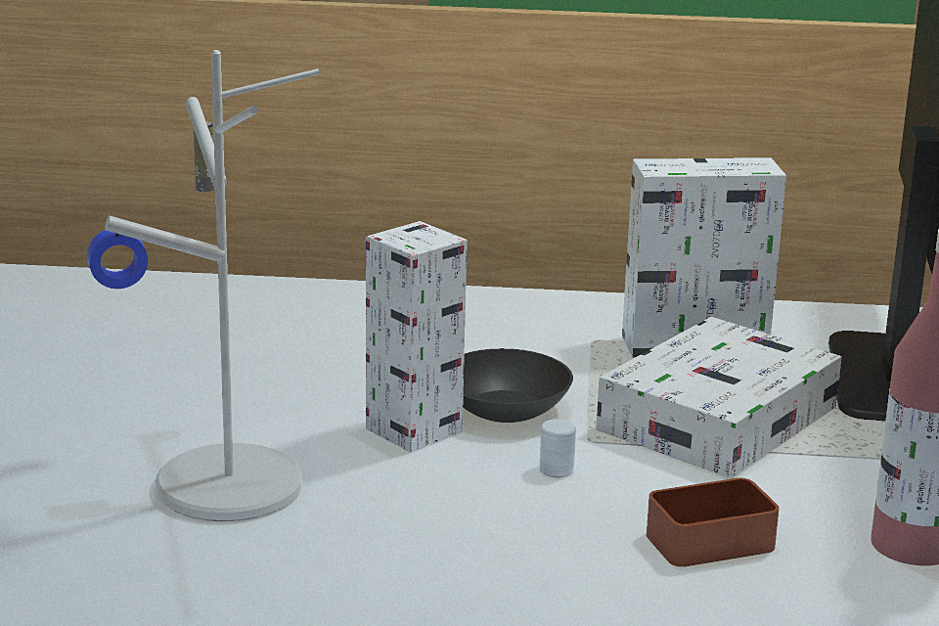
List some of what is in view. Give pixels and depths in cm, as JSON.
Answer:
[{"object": "tray", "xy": [712, 534], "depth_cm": 154.8}, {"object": "box", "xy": [415, 335], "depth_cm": 169.5}]

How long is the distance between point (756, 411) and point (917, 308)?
270 millimetres

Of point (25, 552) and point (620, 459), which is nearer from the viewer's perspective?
point (25, 552)

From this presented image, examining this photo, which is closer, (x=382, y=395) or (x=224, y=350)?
(x=224, y=350)

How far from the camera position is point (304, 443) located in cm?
175.5

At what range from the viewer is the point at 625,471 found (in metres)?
1.715

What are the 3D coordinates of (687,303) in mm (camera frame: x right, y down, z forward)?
(241, -10, 1948)

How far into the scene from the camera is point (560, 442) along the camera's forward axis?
168.5 cm

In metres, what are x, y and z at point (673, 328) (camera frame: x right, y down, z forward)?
(0.227, 0.017, 1.958)

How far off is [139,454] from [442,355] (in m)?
0.313

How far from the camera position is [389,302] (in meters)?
1.705

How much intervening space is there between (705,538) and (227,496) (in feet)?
1.438

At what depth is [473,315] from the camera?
207.3 centimetres

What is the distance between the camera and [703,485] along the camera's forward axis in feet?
5.274

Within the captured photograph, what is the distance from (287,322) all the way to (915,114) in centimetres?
76.3

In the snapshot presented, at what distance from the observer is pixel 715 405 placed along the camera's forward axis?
5.629 ft

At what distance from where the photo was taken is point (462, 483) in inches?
66.33

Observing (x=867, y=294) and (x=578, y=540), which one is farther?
(x=867, y=294)
